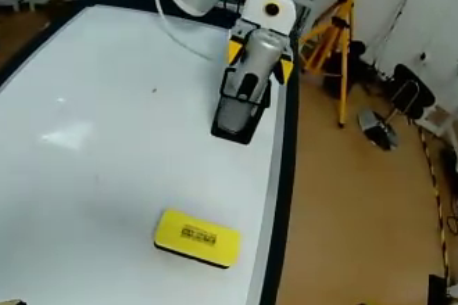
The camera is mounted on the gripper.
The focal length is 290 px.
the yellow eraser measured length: 4.4 in.
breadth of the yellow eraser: 2.1 in.
